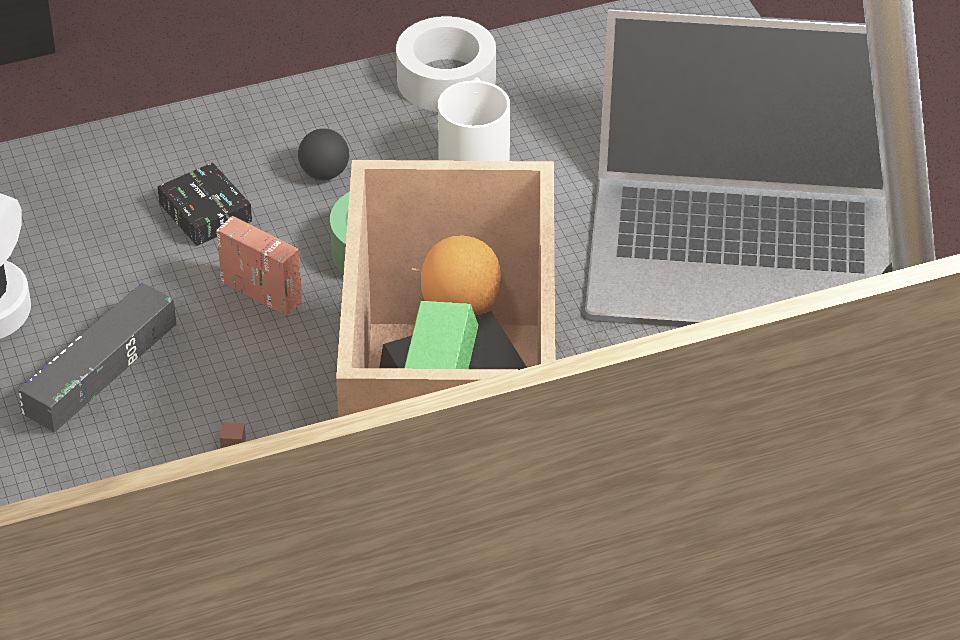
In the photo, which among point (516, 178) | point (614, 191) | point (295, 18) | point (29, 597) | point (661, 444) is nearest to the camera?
point (29, 597)

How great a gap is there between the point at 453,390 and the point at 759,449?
31.6cm

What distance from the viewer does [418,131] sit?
3.028 m

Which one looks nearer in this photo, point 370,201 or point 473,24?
point 370,201

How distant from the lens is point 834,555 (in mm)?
2472

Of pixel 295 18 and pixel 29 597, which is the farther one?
pixel 295 18

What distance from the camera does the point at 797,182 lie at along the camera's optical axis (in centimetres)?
293.3

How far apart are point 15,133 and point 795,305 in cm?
245.3

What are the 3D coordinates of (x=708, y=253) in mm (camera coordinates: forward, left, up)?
(2867, -244, 71)

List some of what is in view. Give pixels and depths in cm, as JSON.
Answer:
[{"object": "cube", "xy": [232, 434], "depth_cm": 267.1}, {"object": "ball", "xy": [323, 154], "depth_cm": 292.9}]

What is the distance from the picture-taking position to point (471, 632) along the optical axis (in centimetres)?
235.8

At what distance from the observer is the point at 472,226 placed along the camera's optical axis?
2707 millimetres

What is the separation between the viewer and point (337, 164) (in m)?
2.938

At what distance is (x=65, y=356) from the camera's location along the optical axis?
2.725 metres

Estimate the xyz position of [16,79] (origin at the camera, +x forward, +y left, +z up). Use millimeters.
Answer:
(4532, 782, 406)

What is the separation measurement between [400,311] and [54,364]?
360 mm

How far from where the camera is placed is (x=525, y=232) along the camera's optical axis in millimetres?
2711

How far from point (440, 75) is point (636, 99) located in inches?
9.63
